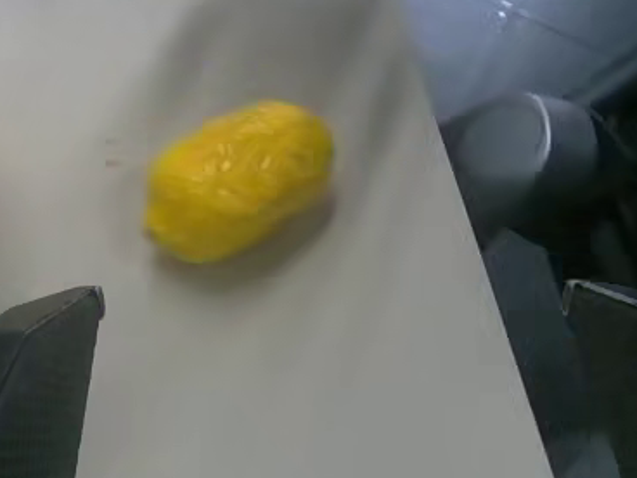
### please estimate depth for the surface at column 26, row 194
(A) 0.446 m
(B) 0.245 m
B

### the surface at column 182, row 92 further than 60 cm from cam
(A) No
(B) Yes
A

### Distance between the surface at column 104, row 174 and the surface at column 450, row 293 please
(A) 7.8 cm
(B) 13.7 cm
B

